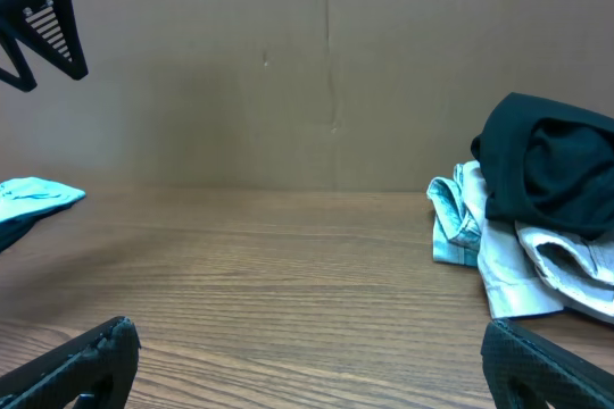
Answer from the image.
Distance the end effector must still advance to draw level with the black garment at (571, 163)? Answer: 9.7in
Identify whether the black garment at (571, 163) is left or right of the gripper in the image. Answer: Right
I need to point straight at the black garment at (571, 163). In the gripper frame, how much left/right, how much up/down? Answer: 9.3in right; 1.3in down
